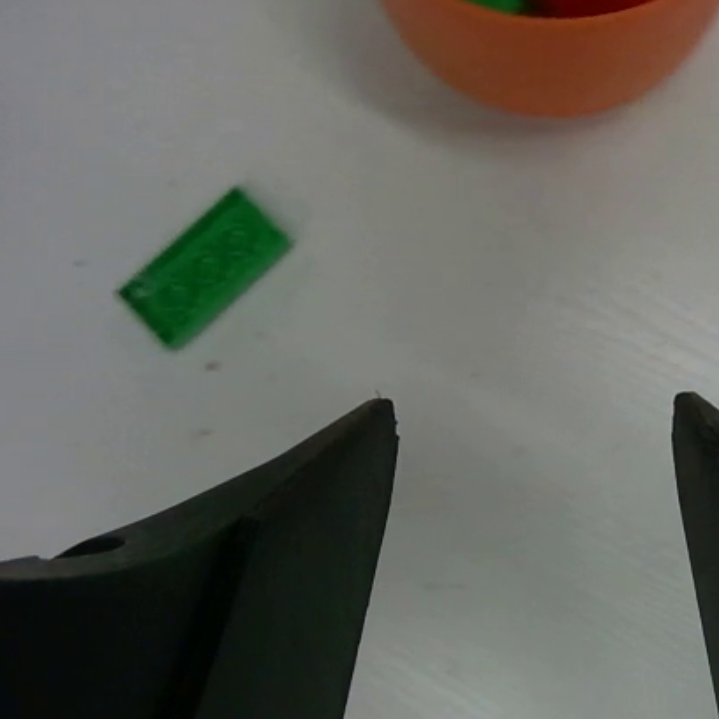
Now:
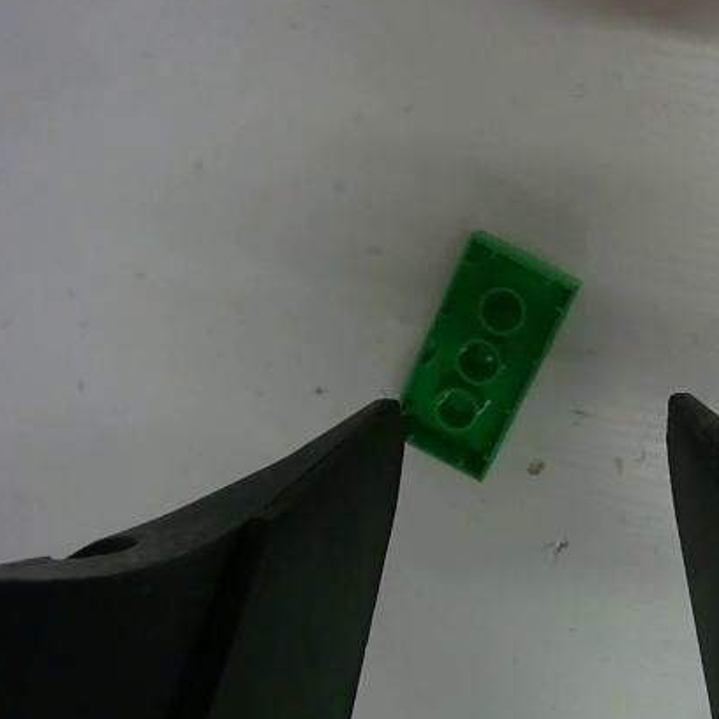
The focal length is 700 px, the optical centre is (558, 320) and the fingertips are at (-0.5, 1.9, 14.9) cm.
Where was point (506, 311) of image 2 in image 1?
[236, 243]
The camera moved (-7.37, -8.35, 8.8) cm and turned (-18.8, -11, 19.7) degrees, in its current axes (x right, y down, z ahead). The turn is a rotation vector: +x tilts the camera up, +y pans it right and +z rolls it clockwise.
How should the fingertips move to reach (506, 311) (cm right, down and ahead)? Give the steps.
Same point in image 1: (236, 243)
Lens distortion: small
With the camera's turn undone = (236, 243) rotated by (18.8, 11, -19.7) degrees = (325, 107)
Shift in y = 107 - 311 = -204 px
Pixels from centre = 107 - 320 = -213 px
Depth = (focal length * move down - pixels from centre * move ahead) / shift = (700 * (-8.35) - (-213) * 8.8) / (-204) = (-5845 - (-1874.4)) / (-204) = -3970.6 / (-204) = 19.5 cm
Right of the camera = (x - centre x) * depth / focal length = (506 - 558) * 19.5 / 700 = -1.4 cm
Down from the camera = (y - centre y) * depth / focal length = (311 - 320) * 19.5 / 700 = -0.3 cm
From the fingertips = (right, down, depth) - fingertips = (-1.4, -0.3, 19.5) - (-0.5, 1.9, 14.9) = (-0.9, -2.2, 4.6) cm
Between the fingers? no
